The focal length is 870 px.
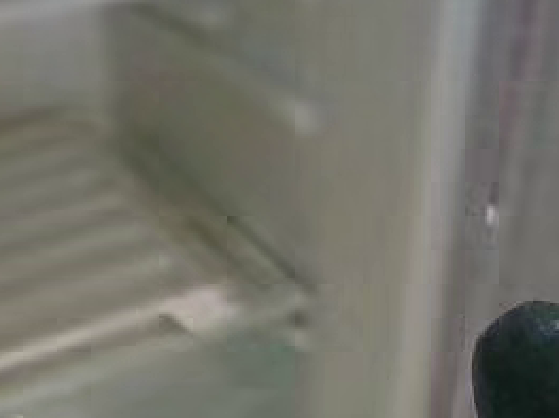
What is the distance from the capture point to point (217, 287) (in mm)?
449

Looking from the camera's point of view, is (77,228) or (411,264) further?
(77,228)

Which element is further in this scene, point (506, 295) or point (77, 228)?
point (77, 228)

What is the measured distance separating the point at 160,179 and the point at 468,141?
24.6cm

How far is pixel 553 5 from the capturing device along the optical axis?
0.977 feet

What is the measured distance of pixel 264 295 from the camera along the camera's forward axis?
1.533ft

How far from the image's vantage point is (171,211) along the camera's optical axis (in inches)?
20.17

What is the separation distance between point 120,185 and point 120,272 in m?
0.090

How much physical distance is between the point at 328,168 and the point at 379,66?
0.215ft

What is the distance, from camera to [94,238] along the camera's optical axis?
0.483 metres

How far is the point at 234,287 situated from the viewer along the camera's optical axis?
460mm

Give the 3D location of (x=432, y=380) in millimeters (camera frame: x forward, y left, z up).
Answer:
(415, -71, -81)

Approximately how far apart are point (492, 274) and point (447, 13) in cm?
10.2

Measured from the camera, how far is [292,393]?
1.690 ft

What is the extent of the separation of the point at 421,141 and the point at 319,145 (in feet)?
0.237

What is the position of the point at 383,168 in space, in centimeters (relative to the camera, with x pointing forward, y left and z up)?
(39.5, -4.4, 1.7)

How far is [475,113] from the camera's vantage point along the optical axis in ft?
1.141

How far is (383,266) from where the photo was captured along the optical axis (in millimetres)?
415

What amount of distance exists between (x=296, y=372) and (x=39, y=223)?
0.173 meters

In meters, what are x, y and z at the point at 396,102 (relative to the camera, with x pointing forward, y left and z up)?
(0.378, -0.047, 0.043)
